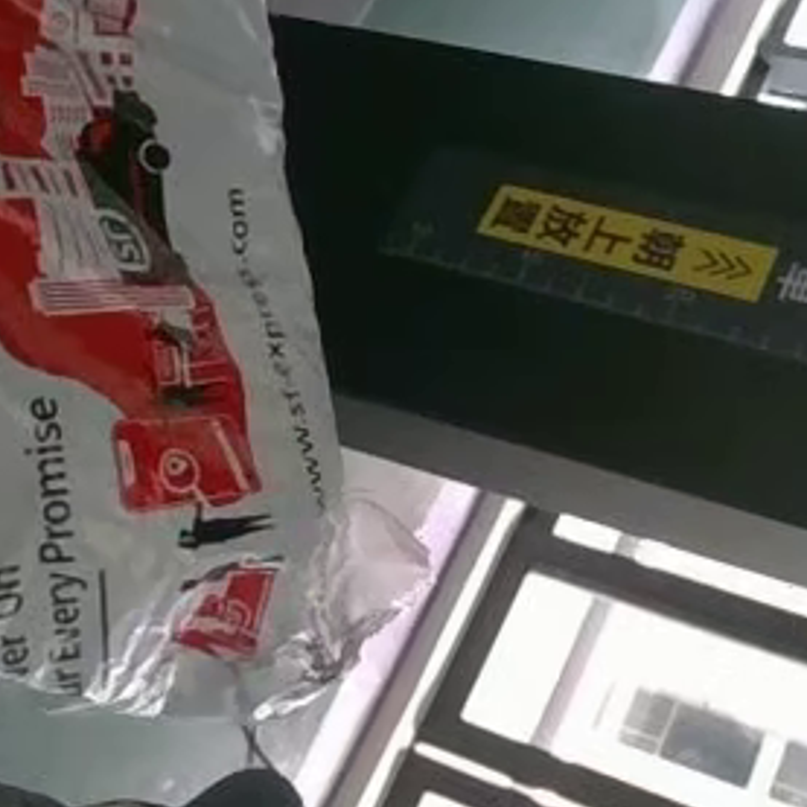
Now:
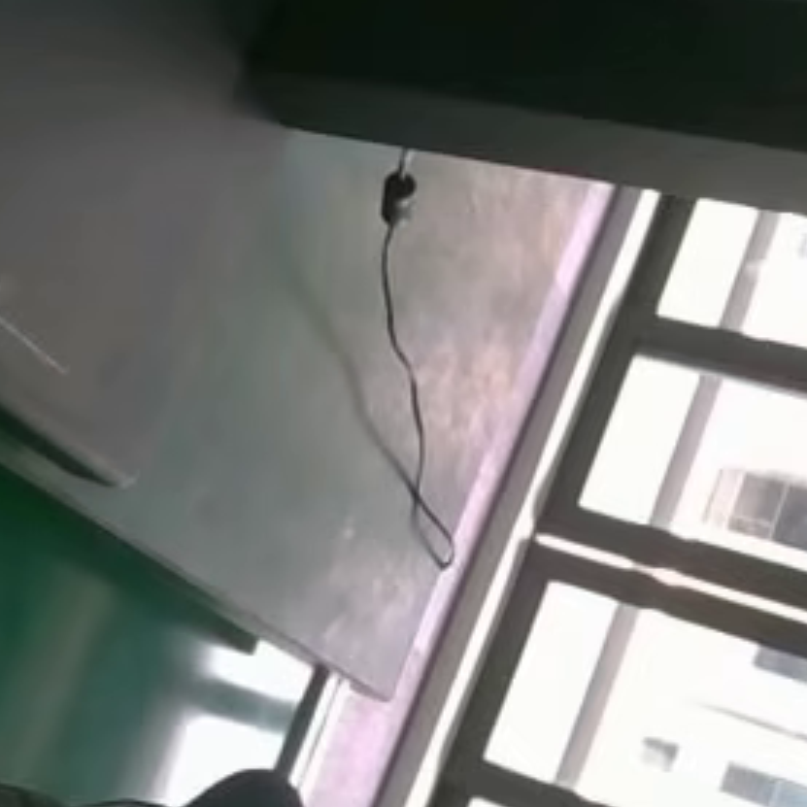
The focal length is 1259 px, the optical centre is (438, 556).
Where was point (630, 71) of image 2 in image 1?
[465, 371]
